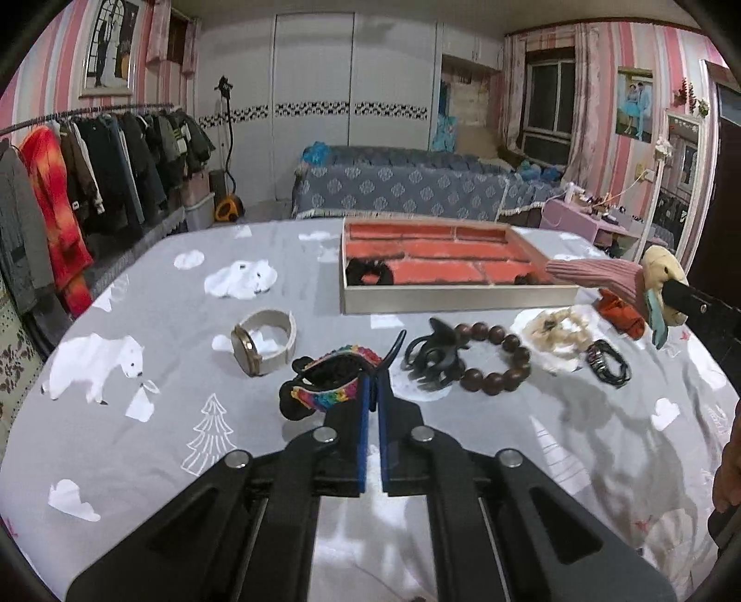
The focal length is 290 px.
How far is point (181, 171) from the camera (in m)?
1.680
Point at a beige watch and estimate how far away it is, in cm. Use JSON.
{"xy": [255, 364], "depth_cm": 22.7}
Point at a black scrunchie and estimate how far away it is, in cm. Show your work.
Location: (356, 268)
Edges: (345, 271), (391, 271)
Size in pixels = 391 − 345 = 46 px
Physical size ≈ 6.1 cm
Depth = focal length × physical size ÷ size in pixels = 290 × 6.1 ÷ 46 = 38.5 cm
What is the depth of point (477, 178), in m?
1.548
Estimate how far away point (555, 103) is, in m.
2.094
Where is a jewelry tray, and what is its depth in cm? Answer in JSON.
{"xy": [446, 264], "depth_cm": 42.6}
